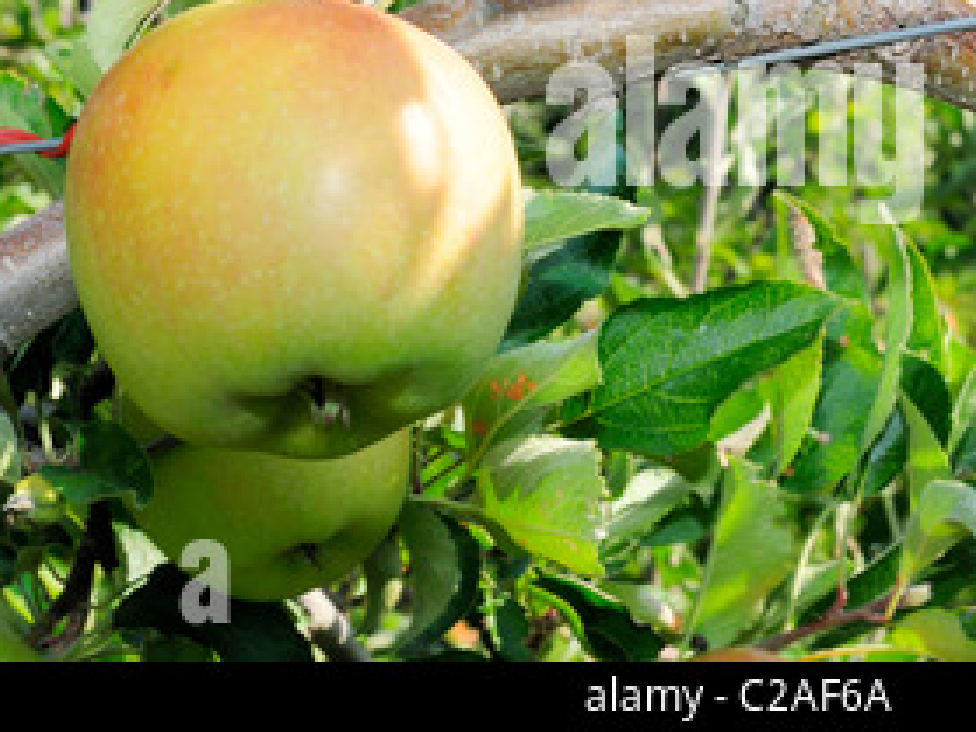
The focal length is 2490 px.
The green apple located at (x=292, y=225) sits 42.1 cm from the camera.
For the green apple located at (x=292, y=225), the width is 8.1 cm.
